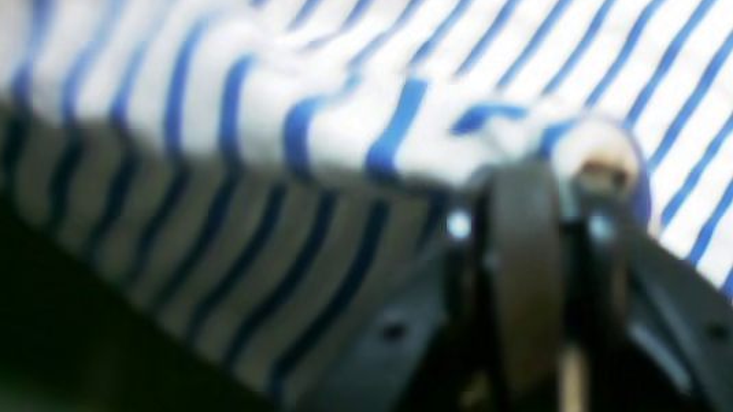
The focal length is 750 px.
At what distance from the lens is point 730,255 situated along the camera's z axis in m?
0.214

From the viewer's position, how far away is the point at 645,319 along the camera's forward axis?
84mm

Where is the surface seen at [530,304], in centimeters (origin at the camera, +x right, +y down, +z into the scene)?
(2.1, 1.2, 9.3)

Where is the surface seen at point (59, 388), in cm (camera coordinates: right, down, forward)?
(-9.8, 6.2, 27.9)

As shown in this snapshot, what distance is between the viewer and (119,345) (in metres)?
0.282

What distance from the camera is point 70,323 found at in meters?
0.290

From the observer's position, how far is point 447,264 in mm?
97

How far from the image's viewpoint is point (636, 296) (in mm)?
87

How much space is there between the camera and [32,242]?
30.7 cm

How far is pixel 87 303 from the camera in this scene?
29.2 centimetres

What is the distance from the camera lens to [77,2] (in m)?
0.211

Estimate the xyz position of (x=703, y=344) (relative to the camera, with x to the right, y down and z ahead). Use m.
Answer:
(0.036, 0.015, 0.074)
